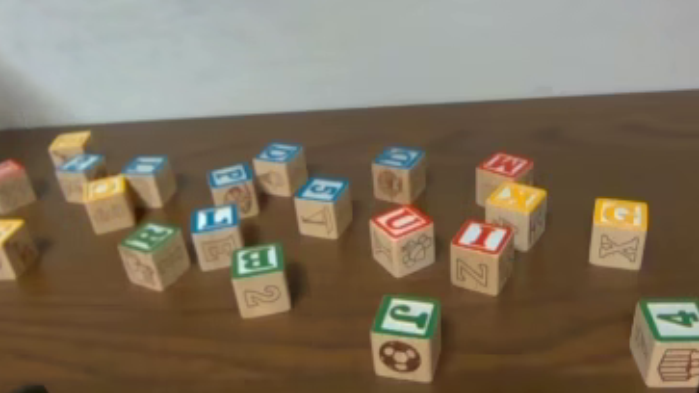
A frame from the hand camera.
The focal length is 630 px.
Range to the spot at (270, 130)?
[a] 60.1 cm
[b] 17.3 cm
[c] 32.3 cm
=> a
Estimate how far the spot at (104, 278) lies from the spot at (391, 239) in the physical scene.
[a] 12.8 cm
[b] 19.7 cm
[c] 8.3 cm
=> b
What depth would a depth sensor at the camera report for the spot at (613, 0)?
[a] 117.7 cm
[b] 55.2 cm
=> b
